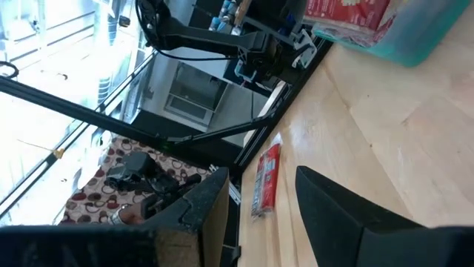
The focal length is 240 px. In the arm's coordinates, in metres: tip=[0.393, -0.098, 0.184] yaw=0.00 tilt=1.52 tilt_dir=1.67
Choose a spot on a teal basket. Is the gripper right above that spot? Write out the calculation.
Teal basket: at (425, 19)
Where the gripper would land: right of the picture
Error right in the picture ~ 0.141 m (as if seen from straight overhead; perspective puts the point's pixel left of the landing spot)
Error up in the picture ~ 0.200 m
Picture right, in the arm's axes = (cos(yaw), sin(yaw)) = (cos(0.00), sin(0.00)) = (1.000, 0.000)
Picture up, in the arm's axes = (-sin(yaw), cos(yaw)) = (0.000, 1.000)
Move = error right * picture right + error up * picture up = 0.141 * (1.000, 0.000) + 0.200 * (0.000, 1.000) = (0.141, 0.200) m
Goal = tip + move = (0.393, -0.098) + (0.141, 0.200) = (0.534, 0.102) m
Distance to move = sqrt(0.141**2 + 0.200**2) = 0.245 m
Lined up (within 0.02 m)? 0.245 >= 0.02, so no
